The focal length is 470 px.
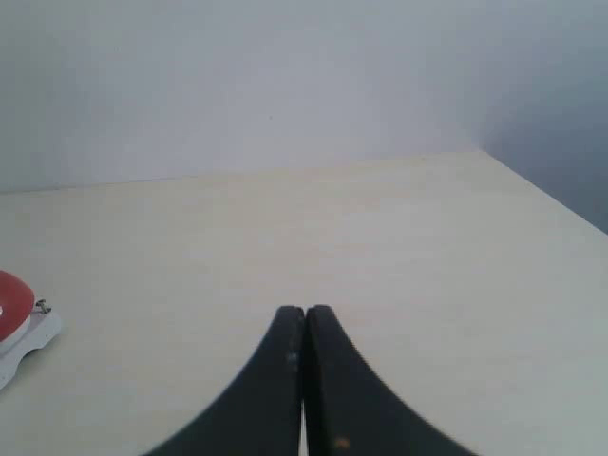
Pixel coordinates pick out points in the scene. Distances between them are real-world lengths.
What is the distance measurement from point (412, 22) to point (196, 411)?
536mm

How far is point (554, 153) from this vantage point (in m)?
0.782

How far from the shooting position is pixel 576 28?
2.197 ft

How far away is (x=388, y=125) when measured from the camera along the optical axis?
700mm

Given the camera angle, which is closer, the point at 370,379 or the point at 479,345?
the point at 370,379

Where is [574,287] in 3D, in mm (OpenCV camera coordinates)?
(257, 74, 447)

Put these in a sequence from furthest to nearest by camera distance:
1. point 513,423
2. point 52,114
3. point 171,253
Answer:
point 52,114 > point 171,253 > point 513,423

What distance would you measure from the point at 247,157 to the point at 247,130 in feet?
0.135

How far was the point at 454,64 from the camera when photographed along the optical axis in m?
0.667

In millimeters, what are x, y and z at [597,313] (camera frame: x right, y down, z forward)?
(258, 91, 414)

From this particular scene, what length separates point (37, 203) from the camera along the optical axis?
2.015 feet

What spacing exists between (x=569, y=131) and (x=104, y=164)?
720mm

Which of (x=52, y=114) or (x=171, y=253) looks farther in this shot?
(x=52, y=114)

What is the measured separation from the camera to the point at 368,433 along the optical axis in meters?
0.066

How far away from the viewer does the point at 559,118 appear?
2.451 ft

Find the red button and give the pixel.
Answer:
(12, 306)

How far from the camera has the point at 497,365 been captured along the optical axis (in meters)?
0.363

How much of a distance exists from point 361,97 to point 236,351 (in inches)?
16.63
